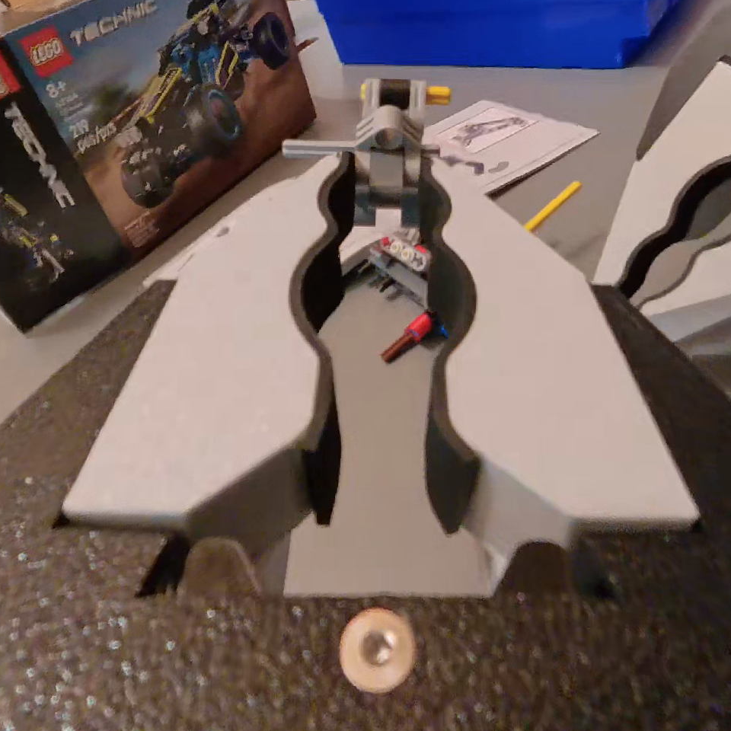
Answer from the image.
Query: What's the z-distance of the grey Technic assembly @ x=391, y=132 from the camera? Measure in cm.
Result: 13.6 centimeters
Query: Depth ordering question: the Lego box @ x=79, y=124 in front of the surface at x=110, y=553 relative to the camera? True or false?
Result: false
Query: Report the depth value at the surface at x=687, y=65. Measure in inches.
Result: 7.3 inches
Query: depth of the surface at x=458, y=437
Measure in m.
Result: 0.075 meters
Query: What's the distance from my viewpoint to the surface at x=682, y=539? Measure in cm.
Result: 6.7 centimeters
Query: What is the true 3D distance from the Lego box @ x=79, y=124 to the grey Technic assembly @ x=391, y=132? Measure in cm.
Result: 24.6 centimeters
